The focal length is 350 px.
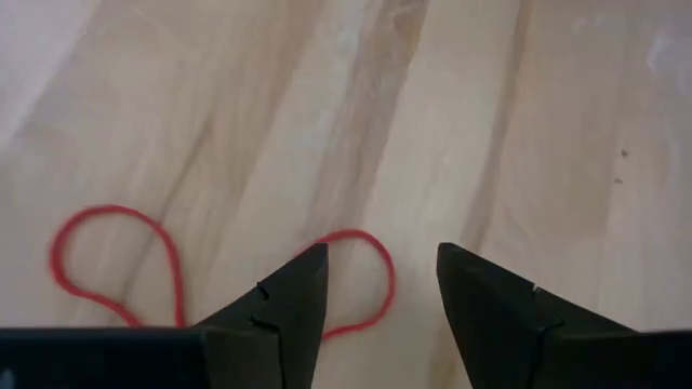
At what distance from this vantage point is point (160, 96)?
0.478ft

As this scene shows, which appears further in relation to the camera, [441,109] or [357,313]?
[441,109]

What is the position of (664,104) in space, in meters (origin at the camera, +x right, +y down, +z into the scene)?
(0.141, -0.041, 0.155)

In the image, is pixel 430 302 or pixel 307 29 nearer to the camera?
pixel 430 302

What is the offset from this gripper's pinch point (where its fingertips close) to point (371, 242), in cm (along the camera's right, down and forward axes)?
(-0.2, -0.1, 2.2)

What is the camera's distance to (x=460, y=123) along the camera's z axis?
14.7 cm

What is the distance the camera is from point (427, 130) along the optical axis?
0.15m

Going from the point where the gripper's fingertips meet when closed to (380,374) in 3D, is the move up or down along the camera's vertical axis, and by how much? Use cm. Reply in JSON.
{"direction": "down", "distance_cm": 4.2}

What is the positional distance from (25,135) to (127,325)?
0.288ft

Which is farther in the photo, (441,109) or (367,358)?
(441,109)

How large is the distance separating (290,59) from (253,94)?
23 millimetres

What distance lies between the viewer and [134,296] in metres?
0.12

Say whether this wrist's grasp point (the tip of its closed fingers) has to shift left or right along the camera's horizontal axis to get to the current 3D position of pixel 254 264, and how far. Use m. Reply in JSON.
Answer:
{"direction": "left", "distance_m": 0.044}

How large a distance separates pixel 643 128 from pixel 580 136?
3.0cm

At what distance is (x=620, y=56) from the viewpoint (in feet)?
0.53

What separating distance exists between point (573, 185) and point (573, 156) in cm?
1.3

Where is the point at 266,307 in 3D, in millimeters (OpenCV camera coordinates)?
(-15, 21, 65)

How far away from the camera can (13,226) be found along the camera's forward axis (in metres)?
0.13

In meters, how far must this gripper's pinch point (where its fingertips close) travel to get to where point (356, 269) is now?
0.02

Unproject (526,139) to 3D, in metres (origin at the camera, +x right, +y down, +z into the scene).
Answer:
(0.075, -0.024, 0.147)

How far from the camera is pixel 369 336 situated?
0.12 metres

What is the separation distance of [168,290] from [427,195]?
4.01 inches

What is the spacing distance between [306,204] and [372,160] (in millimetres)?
32

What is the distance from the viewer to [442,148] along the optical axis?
0.472 ft

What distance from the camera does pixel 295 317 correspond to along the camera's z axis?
67 mm
